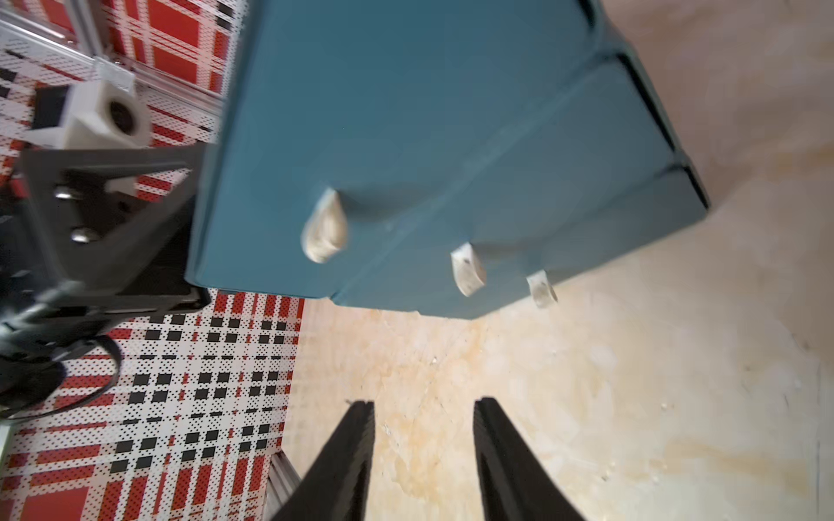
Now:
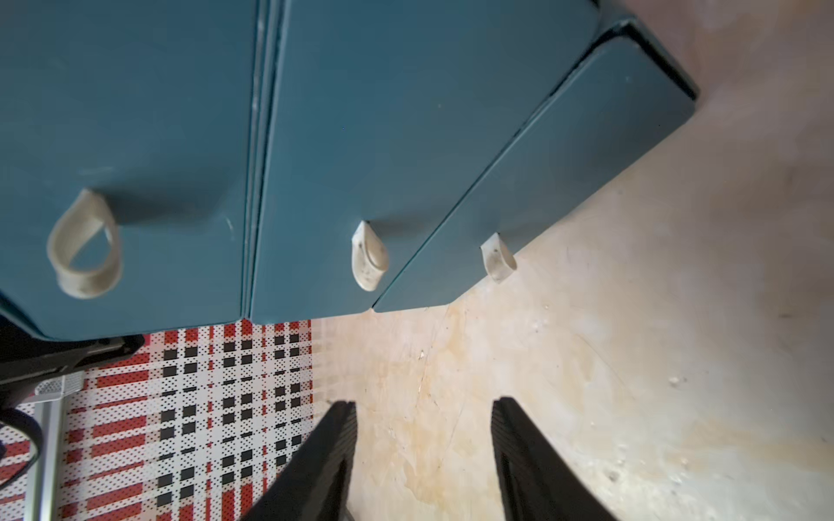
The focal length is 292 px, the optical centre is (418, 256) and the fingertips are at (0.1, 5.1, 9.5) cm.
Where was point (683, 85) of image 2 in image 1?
[697, 188]
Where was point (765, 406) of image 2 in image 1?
[728, 429]
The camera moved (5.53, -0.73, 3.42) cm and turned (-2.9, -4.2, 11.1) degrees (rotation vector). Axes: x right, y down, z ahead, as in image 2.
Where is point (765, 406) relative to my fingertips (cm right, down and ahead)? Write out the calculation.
In image 1: (728, 429)
Lens distortion: small, but non-square pixels can throw off triangulation
Depth by eye ≈ 10.1 cm
Right of the camera ≈ 12.0 cm
Down from the camera ≈ 4.8 cm
From the fingertips = (right, down, depth) − fingertips = (12.0, 4.8, 10.1) − (0.1, 5.1, 9.5) = (11.9, -0.3, 0.6) cm
Between the fingers? no
